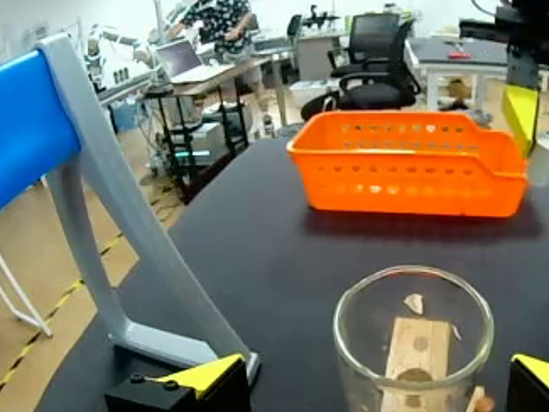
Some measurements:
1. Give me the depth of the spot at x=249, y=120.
The camera is 283.9 cm from the spot at x=249, y=120.
